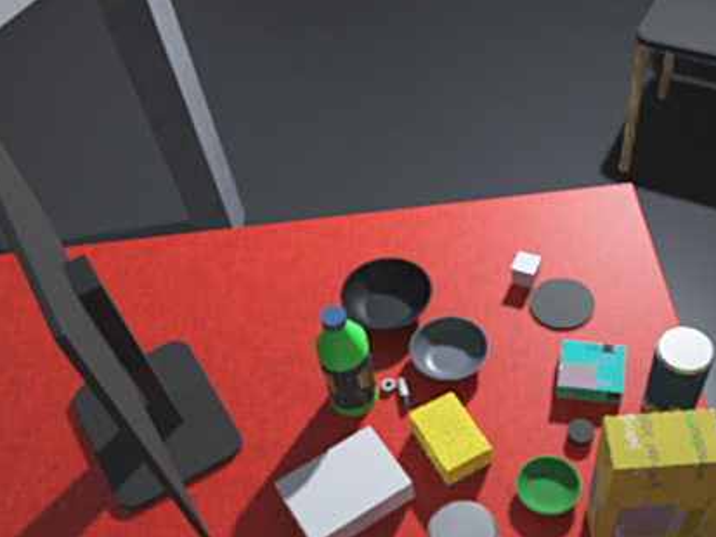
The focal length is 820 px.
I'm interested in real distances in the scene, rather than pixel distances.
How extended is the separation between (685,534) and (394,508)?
0.334 metres

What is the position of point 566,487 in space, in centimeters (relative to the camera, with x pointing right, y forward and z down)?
(24.7, 93.6, 26.0)

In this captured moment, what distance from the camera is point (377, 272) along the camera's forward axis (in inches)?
46.74

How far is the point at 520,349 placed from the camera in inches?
42.74

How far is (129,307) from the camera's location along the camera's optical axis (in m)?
1.235

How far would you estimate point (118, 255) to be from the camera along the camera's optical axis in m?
1.311

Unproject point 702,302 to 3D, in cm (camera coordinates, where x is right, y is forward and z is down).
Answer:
(92.4, 212.9, 8.8)

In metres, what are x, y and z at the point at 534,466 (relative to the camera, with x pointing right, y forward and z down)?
(0.213, 0.953, 0.239)

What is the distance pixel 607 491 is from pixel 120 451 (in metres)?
0.618

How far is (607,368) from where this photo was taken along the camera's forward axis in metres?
1.013

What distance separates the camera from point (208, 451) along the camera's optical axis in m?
1.036

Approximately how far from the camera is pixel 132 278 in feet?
4.180

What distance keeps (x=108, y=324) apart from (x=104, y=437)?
0.763ft

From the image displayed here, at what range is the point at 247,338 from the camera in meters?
1.164

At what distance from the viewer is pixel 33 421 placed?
1.119 metres
